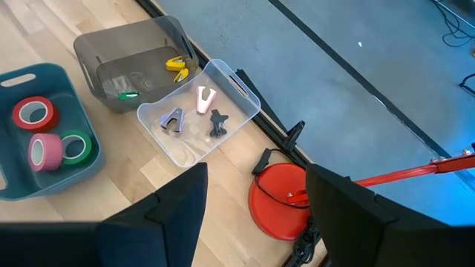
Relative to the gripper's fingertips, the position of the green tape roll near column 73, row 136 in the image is higher.
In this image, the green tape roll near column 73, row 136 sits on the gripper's left.
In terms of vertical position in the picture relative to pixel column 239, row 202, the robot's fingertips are further up.
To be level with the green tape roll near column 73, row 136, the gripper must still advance 29.7 cm.
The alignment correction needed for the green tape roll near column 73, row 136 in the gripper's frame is 29.9 cm to the left and 9.8 cm down.
